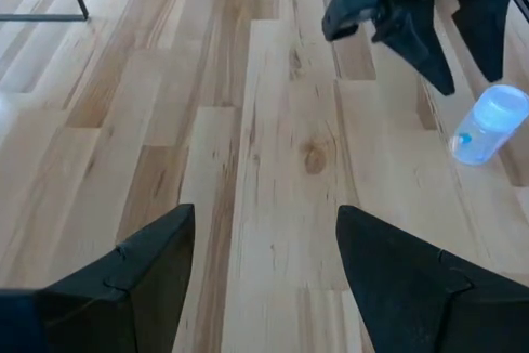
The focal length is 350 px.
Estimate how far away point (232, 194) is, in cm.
27.8
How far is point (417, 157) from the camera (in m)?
0.291
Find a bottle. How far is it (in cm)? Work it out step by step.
Location: (499, 114)
Edges: (459, 160), (518, 89)
Size in the image = sqrt((518 - 459)^2 + (160 - 89)^2) = 92 px
Physical size ≈ 6.6 cm
Depth = focal length * physical size / size in the image = 350 * 6.6 / 92 = 25.1 cm
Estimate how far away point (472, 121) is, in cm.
26.5
